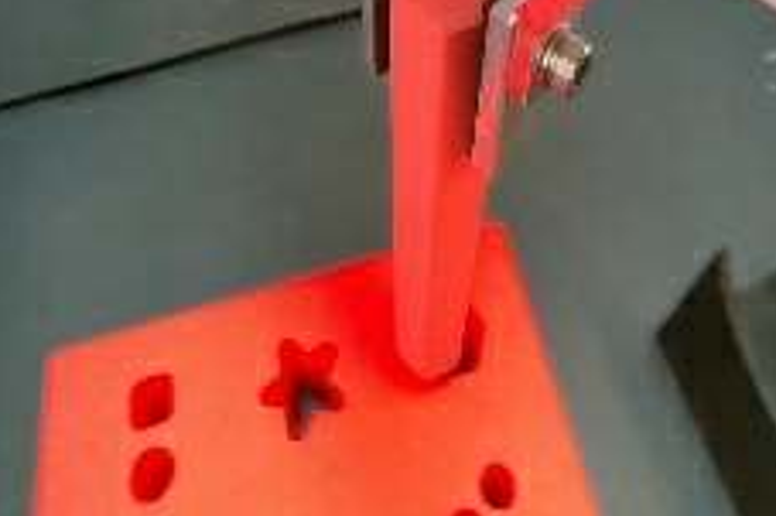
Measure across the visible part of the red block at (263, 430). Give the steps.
Physical span: about 23.5 cm
Opposite edges: (42, 430), (569, 430)
Apparent span = 569 - 42 = 527 px
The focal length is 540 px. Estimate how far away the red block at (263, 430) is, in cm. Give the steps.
Distance from the camera = focal length * physical span / apparent span = 540 * 23.5 / 527 = 24.1 cm
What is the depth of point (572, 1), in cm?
11.2
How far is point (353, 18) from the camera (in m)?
0.42
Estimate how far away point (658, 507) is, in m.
0.28
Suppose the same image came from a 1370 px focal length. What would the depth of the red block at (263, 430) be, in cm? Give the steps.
Distance from the camera = focal length * physical span / apparent span = 1370 * 23.5 / 527 = 61.1 cm
